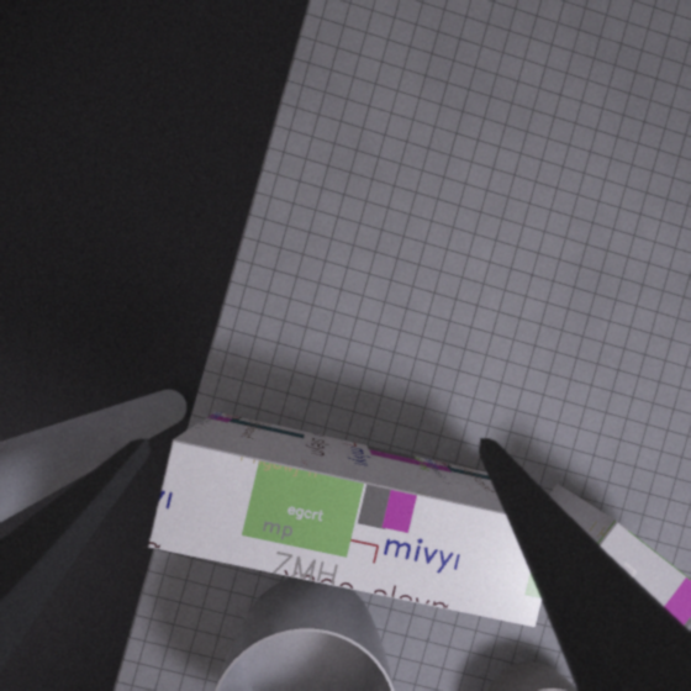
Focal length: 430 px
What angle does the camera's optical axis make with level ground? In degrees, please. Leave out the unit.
87
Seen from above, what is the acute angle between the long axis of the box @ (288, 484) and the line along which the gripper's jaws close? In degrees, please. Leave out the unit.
14
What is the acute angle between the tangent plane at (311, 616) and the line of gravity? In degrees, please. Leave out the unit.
1
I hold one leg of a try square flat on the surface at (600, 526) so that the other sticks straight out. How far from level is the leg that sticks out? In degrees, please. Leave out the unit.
0
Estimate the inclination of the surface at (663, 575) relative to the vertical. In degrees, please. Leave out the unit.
90
